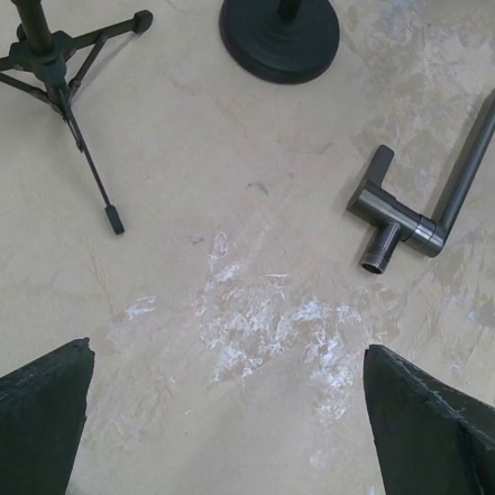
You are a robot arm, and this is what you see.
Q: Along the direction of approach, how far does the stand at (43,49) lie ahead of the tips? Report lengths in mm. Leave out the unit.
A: 229
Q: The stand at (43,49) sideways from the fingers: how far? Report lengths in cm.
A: left: 12.6
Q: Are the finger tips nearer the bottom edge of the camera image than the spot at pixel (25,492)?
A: no
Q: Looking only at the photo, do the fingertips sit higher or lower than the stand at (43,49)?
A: lower
